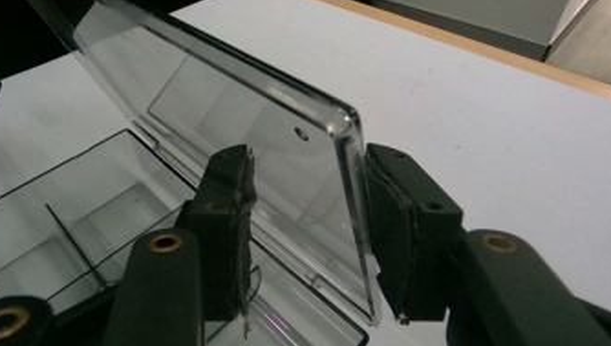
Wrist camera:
<question>Say the depth of the point at 242,15. Answer in cm.</question>
<answer>44.2 centimeters</answer>
<question>Am I right that the point at 15,149 is closer to the camera than the point at 41,216, or not? Answer yes or no.</question>
<answer>no</answer>
<question>From where the camera stands, is the point at 589,0 or the point at 511,151 closer?</question>
<answer>the point at 511,151</answer>
<question>From this vantage point, how far off is the point at 297,66 in cm?</question>
<answer>36.6 centimeters</answer>
<question>What's the distance to the point at 81,178 from the camera position in cm?</question>
<answer>22.5 centimeters</answer>
<question>Report the point-to-point distance between the point at 81,178 and the point at 41,216. Answer in cm.</question>
<answer>3.1 centimeters</answer>
